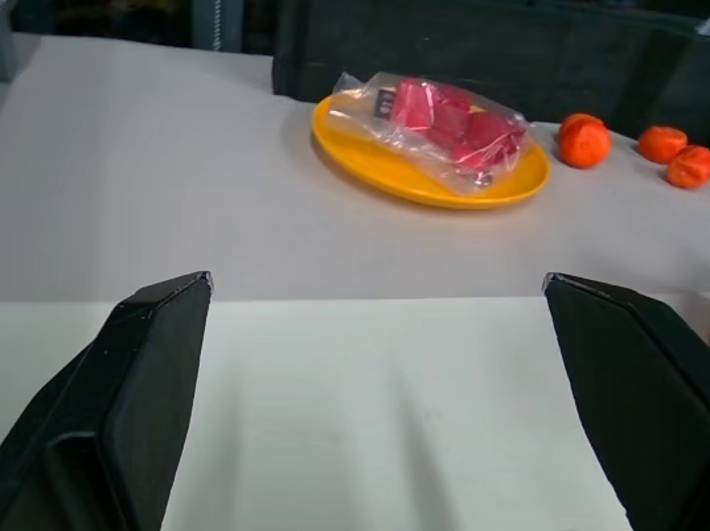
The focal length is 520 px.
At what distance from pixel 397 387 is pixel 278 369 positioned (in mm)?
52

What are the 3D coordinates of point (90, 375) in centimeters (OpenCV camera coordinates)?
(-3.3, 1.4, 6.4)

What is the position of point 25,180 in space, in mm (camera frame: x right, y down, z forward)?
(-191, -50, 295)

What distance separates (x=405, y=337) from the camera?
9.92 inches

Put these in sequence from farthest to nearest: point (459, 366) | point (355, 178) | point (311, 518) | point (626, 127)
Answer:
1. point (626, 127)
2. point (355, 178)
3. point (459, 366)
4. point (311, 518)

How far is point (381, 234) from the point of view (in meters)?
0.323

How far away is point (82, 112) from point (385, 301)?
0.266 m

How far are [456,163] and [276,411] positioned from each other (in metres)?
0.223

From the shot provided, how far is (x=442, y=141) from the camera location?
0.369 m

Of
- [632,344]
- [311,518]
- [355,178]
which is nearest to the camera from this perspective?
[632,344]

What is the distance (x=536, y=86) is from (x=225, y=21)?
403mm

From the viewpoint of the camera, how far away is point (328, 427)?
207 mm

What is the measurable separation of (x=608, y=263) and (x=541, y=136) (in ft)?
0.582

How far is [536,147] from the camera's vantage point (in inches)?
15.57

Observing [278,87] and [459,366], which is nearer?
[459,366]

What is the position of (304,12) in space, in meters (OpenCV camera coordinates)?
(-0.038, -0.195, 0.400)

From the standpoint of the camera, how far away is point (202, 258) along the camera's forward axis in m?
0.271

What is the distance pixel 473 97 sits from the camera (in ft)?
1.320

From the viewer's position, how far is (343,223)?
1.066 feet

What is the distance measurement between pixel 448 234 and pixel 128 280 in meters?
0.192

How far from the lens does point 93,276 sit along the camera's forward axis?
24.6 cm

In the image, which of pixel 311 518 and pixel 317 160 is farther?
pixel 317 160

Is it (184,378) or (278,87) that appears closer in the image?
(184,378)
